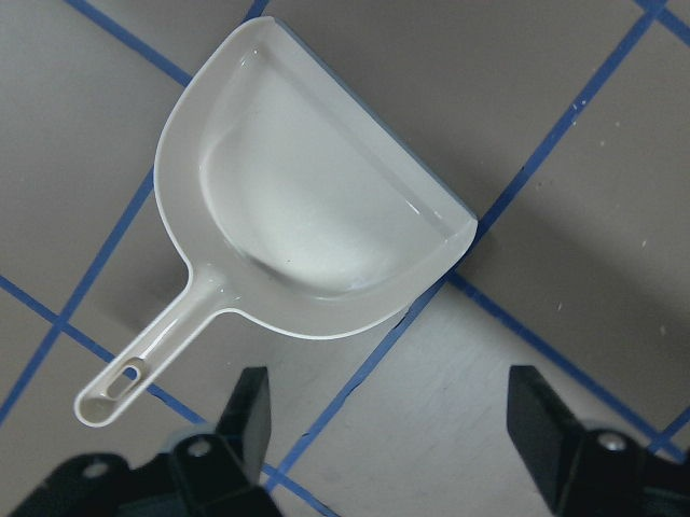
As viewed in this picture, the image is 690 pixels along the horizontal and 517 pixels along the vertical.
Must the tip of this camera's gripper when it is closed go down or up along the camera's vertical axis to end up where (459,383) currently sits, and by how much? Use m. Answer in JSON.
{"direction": "down", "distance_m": 0.071}

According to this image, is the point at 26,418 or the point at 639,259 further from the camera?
the point at 26,418

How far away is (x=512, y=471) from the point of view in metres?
0.448

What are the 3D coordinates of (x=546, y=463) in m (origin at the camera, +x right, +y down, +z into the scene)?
(0.045, 0.048, 0.118)

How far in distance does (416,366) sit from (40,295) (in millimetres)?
335

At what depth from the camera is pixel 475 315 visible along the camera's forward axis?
0.419 meters

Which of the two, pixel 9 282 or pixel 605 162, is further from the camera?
pixel 9 282

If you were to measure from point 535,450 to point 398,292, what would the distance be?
0.282 metres

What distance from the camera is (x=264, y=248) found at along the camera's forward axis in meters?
0.416

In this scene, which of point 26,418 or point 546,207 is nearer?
point 546,207

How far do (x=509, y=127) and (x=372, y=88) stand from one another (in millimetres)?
109

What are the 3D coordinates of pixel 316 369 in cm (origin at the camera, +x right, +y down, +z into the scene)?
(-3.3, 9.9, 43.9)

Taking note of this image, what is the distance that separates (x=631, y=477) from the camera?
0.288 feet

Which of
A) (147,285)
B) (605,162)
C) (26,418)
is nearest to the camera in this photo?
(605,162)

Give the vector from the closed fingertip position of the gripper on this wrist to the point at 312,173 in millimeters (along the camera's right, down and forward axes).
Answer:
(-45, -105, 242)

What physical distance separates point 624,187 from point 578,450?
34.5 centimetres

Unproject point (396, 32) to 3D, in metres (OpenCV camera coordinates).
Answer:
(0.032, -0.168, 0.377)

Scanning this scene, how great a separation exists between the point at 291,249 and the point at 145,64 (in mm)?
185

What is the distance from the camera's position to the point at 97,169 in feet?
1.360

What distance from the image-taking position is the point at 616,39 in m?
0.368

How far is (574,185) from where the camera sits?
392mm

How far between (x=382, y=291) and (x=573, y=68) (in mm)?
223

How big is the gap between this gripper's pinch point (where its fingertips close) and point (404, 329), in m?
0.270

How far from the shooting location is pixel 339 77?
0.386 metres

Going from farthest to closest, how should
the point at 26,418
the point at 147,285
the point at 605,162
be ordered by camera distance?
the point at 26,418 > the point at 147,285 > the point at 605,162

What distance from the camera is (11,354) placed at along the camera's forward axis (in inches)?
17.95

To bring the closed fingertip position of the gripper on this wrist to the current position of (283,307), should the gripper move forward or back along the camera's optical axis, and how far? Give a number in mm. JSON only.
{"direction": "forward", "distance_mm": 229}
